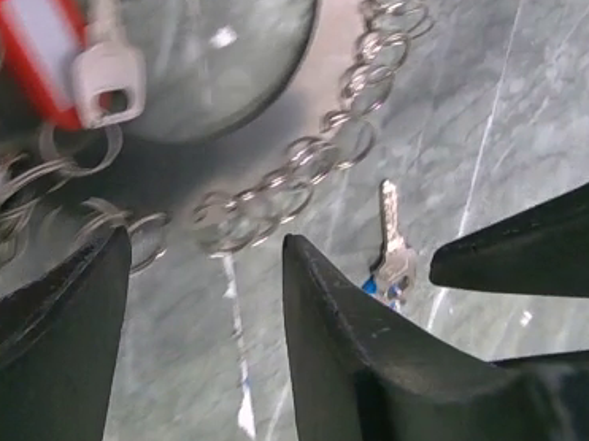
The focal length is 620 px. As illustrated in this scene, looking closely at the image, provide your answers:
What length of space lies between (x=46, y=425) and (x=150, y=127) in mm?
104

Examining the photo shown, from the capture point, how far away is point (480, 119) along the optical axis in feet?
0.880

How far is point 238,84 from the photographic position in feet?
0.615

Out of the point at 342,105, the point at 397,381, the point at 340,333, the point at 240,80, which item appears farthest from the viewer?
the point at 342,105

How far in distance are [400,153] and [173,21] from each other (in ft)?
0.362

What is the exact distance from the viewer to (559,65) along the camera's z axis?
292 millimetres

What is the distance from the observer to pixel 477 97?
262 millimetres

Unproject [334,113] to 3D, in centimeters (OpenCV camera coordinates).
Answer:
(1.3, -3.7, 21.5)

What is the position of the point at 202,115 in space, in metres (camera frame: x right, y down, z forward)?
(-0.028, -0.032, 0.183)

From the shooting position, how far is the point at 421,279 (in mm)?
279

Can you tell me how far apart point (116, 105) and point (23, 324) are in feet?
0.286

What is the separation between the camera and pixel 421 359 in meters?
0.079

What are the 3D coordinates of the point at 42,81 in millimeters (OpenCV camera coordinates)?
(-59, -32, 138)

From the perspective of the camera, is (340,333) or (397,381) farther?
(340,333)

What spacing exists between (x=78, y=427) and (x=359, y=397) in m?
0.060

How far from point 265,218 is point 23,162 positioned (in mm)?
86

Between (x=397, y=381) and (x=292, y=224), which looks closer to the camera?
(x=397, y=381)

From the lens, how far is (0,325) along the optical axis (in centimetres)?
8.5

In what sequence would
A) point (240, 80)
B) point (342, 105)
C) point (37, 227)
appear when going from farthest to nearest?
point (342, 105) → point (240, 80) → point (37, 227)

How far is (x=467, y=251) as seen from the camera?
0.165 metres

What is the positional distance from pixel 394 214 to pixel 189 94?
107 millimetres

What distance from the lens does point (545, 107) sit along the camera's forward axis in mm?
296

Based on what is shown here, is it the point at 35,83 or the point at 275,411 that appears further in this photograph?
the point at 275,411
